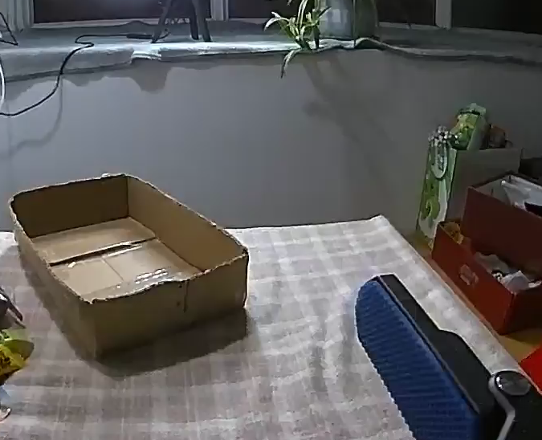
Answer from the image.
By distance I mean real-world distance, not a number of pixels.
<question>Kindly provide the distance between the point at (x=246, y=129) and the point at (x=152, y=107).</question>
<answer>The distance is about 190 millimeters.</answer>
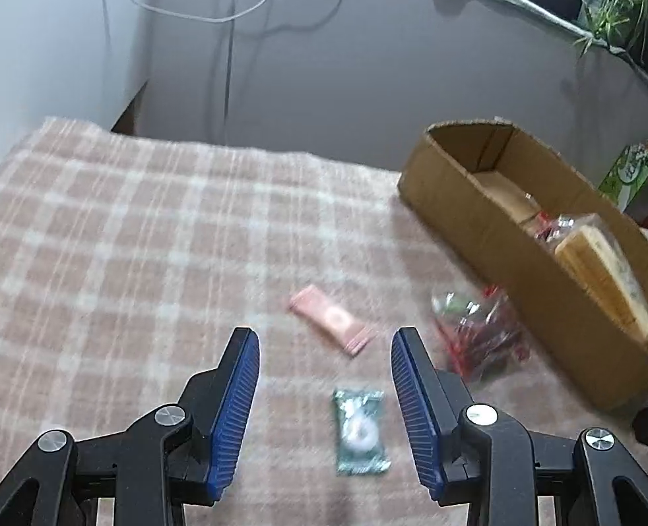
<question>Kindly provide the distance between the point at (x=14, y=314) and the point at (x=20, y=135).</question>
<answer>The distance is about 187 millimeters.</answer>
